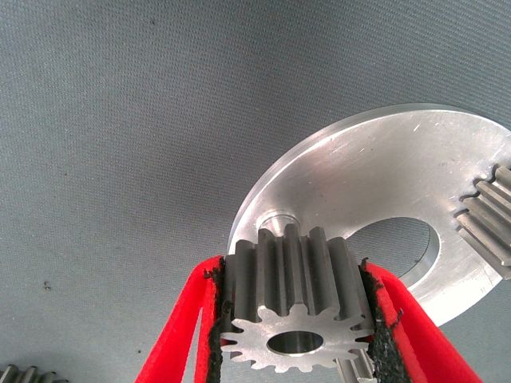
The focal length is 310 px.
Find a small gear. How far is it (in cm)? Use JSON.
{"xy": [295, 301], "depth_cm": 7.2}
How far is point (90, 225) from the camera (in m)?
0.119
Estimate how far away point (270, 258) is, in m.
0.083
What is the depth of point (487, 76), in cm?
10.8
